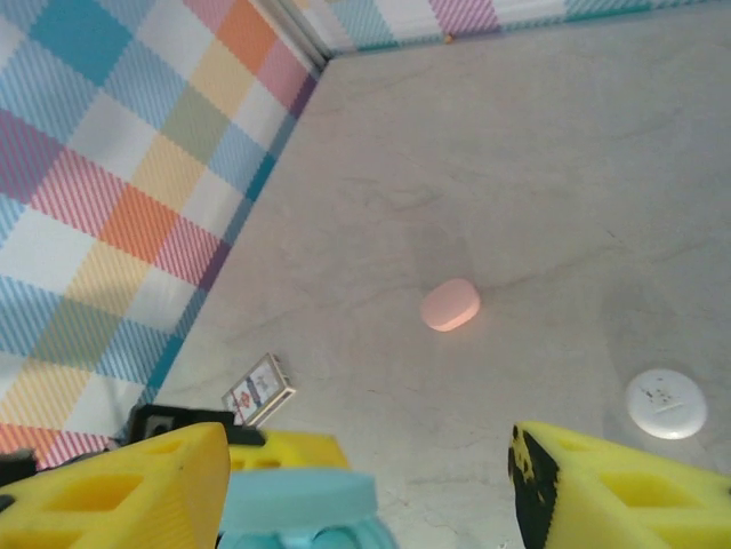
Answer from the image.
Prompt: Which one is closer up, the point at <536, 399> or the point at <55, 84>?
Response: point at <536, 399>

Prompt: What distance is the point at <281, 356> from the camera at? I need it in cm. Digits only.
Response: 56.0

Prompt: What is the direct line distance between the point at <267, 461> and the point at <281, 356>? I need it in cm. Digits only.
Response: 41.9

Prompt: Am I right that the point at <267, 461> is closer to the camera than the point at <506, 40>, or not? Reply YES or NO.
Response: YES.

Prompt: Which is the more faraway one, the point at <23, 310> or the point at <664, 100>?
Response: point at <23, 310>

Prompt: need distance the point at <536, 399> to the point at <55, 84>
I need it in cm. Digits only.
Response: 63.9

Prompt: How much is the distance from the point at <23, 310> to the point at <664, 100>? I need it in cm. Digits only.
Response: 76.0

